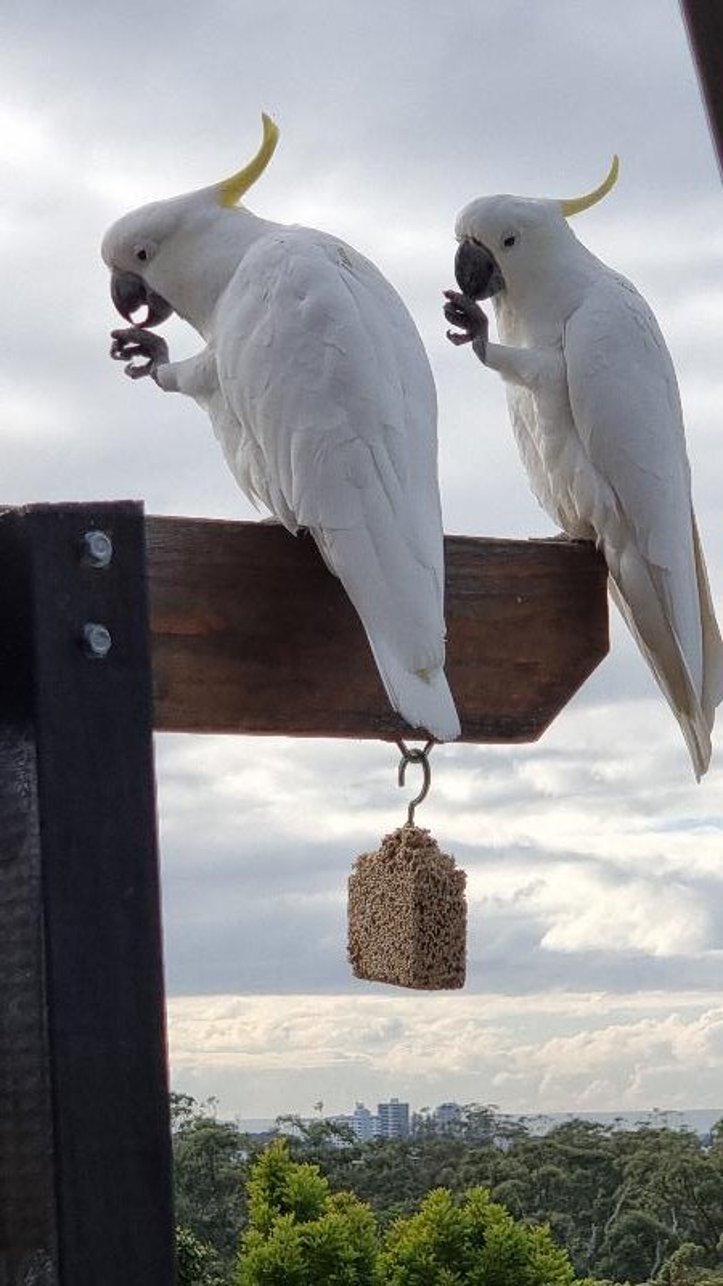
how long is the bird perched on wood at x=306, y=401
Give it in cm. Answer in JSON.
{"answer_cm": 44}

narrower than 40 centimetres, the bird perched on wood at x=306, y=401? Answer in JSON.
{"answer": true}

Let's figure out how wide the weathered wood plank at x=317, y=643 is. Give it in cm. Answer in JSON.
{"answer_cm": 14}

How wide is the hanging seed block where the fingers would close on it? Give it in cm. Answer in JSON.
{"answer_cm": 8}

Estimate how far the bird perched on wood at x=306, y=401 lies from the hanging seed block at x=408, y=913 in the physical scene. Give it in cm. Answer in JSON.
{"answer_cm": 38}

